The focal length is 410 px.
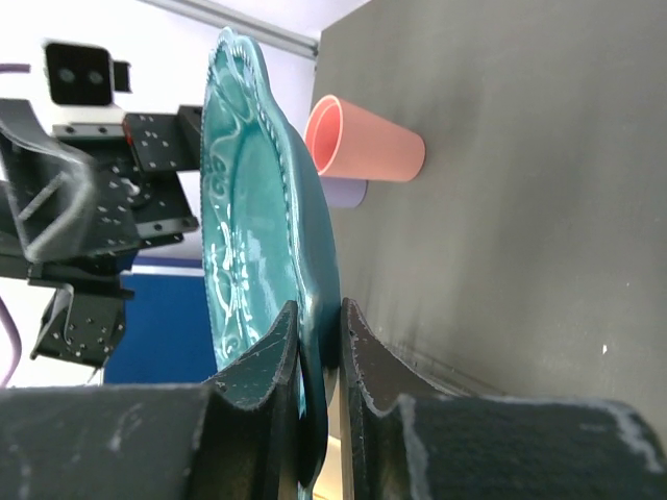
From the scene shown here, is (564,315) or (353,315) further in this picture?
(564,315)

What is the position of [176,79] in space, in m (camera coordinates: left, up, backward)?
(0.281, 0.312, -0.727)

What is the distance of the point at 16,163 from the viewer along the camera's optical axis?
0.224 m

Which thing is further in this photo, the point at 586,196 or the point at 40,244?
the point at 586,196

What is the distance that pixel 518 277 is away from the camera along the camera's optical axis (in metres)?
0.371

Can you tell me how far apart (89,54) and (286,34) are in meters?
0.584

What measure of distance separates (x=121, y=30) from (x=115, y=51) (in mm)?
36

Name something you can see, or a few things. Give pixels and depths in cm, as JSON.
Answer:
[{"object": "plate", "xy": [250, 197], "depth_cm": 21.4}, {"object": "lavender cup", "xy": [344, 191], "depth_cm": 57.4}]

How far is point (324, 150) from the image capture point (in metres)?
0.488

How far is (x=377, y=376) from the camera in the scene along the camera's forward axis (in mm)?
80

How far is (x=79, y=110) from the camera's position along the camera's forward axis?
288 millimetres

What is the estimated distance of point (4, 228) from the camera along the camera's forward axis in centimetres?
29.0

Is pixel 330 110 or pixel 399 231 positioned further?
pixel 399 231

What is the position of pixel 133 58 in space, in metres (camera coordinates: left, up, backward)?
(0.341, 0.332, -0.690)

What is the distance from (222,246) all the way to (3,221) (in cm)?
17.2

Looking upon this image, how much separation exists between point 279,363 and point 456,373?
381 millimetres

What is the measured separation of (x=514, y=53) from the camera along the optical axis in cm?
39.1

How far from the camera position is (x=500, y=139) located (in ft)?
1.307
